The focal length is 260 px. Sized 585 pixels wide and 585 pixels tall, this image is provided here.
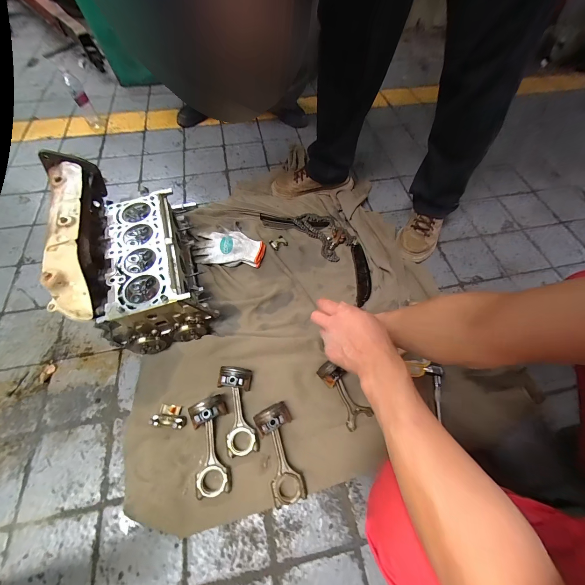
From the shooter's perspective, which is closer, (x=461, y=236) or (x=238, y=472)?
(x=238, y=472)

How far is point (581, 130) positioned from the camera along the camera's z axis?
3.136 feet

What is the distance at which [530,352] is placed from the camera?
10.43 inches

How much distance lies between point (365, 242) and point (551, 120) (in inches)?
34.37

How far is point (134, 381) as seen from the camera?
1.937ft

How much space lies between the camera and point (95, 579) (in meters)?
0.432

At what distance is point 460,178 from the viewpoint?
639 millimetres

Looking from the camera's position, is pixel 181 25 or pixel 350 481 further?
pixel 181 25

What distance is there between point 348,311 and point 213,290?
42.1cm

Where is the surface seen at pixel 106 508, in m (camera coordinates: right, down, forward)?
(-0.342, 0.397, 0.480)

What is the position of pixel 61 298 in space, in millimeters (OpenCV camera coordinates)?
(-430, 12, 487)

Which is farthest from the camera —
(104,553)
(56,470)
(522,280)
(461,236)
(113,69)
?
(113,69)

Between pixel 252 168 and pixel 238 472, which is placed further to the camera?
pixel 252 168

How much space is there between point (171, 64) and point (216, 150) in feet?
1.047

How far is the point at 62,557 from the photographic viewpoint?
441mm

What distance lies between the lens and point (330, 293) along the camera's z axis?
0.717m

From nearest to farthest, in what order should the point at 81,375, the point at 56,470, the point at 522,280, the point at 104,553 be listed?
1. the point at 104,553
2. the point at 56,470
3. the point at 81,375
4. the point at 522,280

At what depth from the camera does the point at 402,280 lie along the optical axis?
2.363 feet

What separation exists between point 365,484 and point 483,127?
762 mm

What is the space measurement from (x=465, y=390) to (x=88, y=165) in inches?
39.38

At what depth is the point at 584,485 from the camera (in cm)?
49.5

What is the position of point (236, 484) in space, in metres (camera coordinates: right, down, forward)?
(-0.108, 0.370, 0.503)

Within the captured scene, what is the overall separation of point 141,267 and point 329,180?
58.5cm
